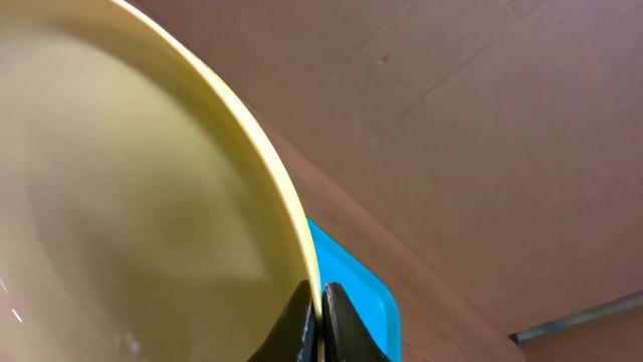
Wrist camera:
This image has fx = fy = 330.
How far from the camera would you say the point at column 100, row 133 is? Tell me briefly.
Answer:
Looks like 11 centimeters.
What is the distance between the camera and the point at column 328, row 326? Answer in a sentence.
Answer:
I'd say 7 centimeters.
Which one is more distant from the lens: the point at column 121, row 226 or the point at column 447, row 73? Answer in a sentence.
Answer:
I'd go with the point at column 447, row 73.
